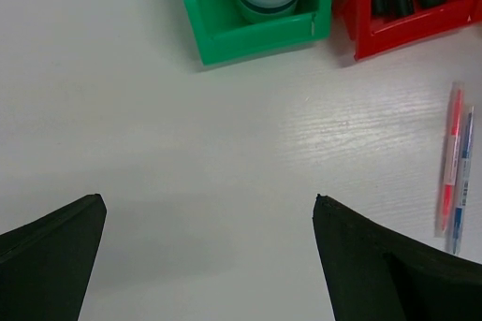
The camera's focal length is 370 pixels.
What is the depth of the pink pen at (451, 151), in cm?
36.5
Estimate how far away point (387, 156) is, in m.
0.362
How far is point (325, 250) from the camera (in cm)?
13.1
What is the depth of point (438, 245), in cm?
35.9
